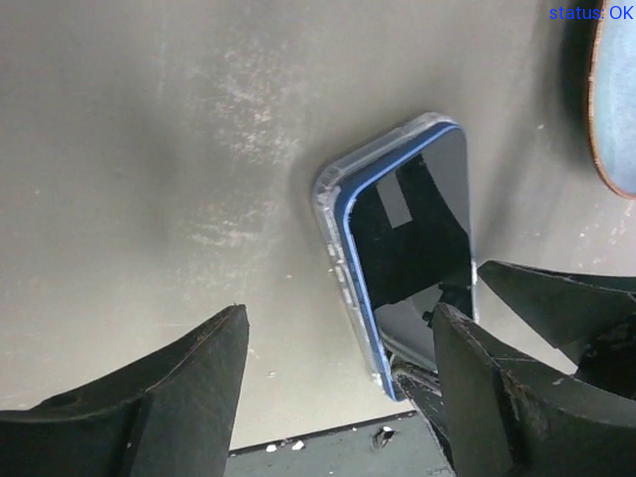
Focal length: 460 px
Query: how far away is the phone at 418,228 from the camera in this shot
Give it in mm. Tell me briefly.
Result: 207mm.
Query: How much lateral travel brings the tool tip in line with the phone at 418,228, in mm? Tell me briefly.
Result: It's 36mm right.
